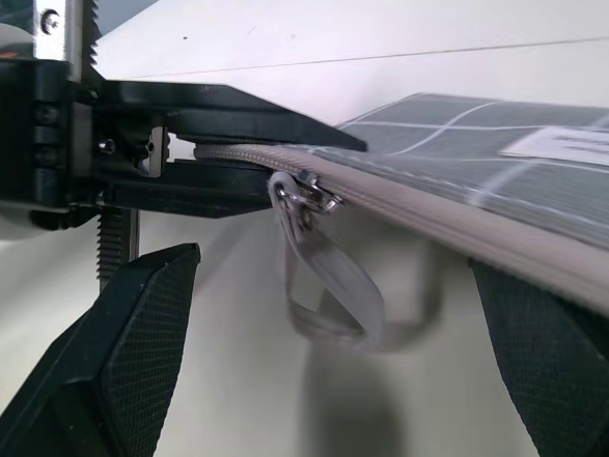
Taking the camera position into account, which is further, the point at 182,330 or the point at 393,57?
the point at 393,57

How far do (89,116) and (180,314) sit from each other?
0.195 ft

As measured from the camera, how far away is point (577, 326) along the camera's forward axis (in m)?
0.061

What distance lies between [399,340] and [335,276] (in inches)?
1.79

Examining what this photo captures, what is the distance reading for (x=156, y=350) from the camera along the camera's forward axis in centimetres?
7.0

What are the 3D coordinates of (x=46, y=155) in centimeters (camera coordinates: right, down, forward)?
(-6.3, -1.8, 9.8)

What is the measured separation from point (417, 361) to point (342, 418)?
0.093 feet

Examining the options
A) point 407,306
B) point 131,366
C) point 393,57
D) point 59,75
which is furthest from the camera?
point 393,57

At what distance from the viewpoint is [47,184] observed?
3.86 inches

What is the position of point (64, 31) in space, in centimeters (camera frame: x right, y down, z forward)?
(-5.9, -4.8, 9.8)

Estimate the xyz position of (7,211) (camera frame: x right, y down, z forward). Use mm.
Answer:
(-82, -5, 110)

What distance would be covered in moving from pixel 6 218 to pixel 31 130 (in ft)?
0.109

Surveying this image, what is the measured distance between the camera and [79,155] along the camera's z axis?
10.4cm

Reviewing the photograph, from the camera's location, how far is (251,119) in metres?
0.100

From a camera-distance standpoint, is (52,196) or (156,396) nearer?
(156,396)

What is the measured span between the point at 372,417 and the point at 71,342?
89 mm

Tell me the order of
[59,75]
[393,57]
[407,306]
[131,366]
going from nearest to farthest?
[131,366], [59,75], [407,306], [393,57]

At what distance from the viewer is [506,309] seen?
78 millimetres

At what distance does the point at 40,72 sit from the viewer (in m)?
0.092

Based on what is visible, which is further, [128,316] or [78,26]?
[78,26]

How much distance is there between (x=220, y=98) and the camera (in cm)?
10.1

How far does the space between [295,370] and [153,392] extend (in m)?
0.071

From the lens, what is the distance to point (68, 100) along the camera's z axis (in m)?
0.096
